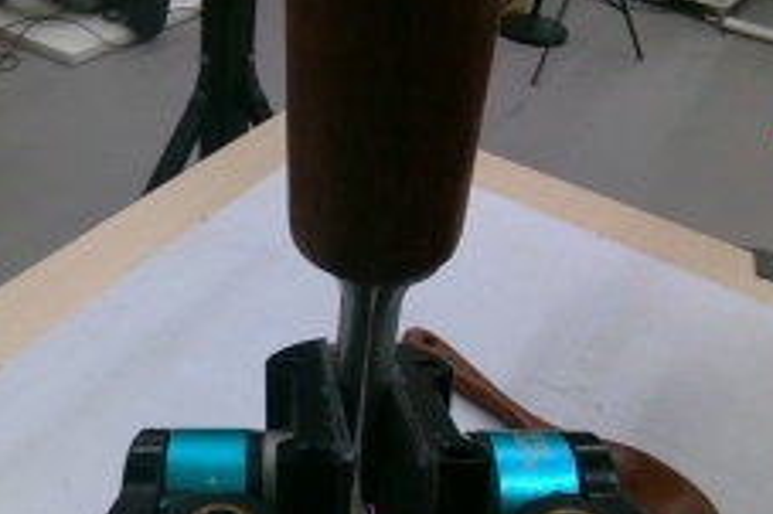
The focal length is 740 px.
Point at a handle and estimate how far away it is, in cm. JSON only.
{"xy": [393, 18], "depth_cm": 7.1}
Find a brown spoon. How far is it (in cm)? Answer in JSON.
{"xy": [658, 488], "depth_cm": 40.4}
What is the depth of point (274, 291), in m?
0.51
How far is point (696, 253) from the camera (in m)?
0.62
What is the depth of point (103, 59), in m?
2.23
